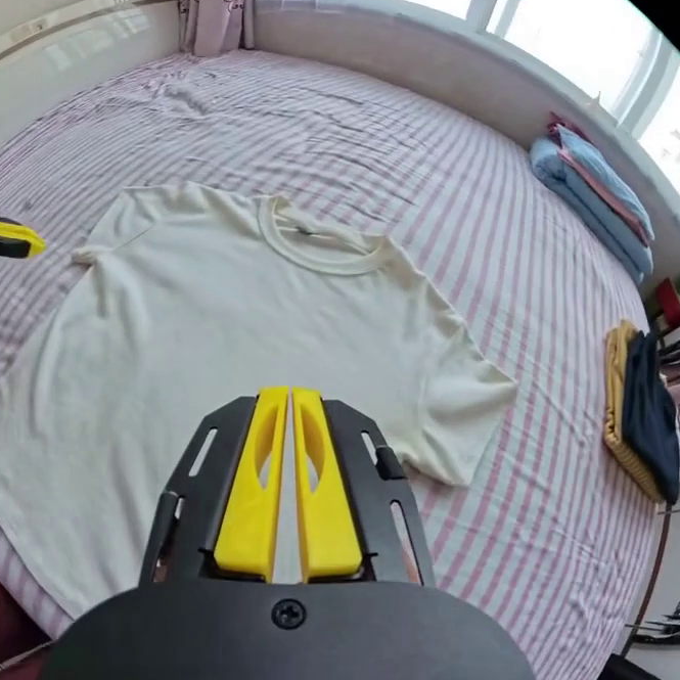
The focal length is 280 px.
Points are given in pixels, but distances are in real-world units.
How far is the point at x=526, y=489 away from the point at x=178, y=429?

About 45.0 cm, straight-line.

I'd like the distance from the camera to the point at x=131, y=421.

About 25.0 cm.

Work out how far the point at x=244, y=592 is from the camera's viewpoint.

I'd say 3.7 cm.

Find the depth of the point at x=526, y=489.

Depth: 31.7 cm.

